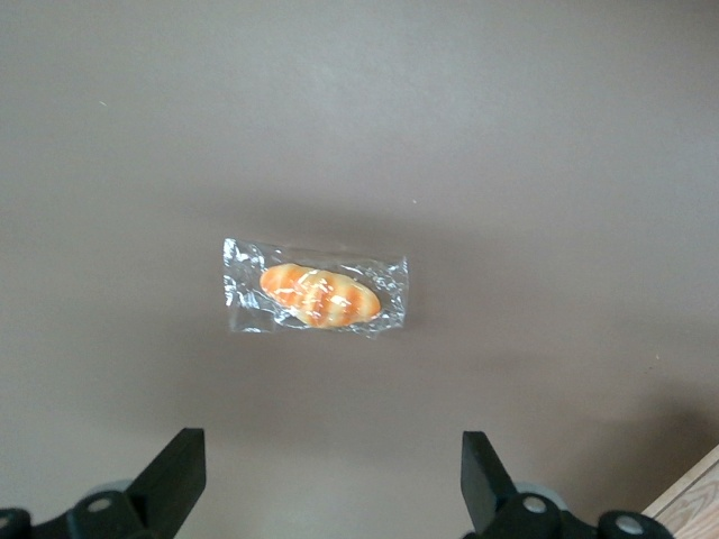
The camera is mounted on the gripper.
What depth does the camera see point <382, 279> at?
48.4 centimeters
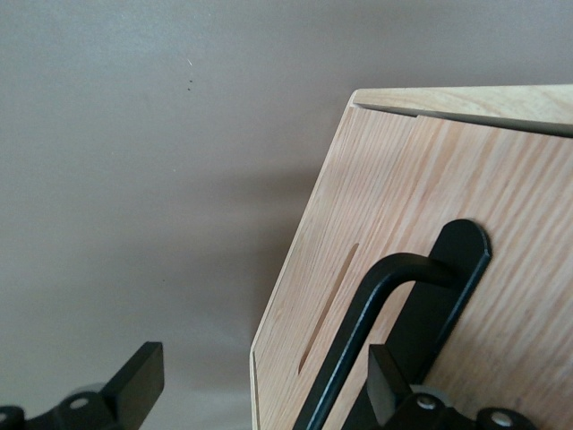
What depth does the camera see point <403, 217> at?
18.3 centimeters
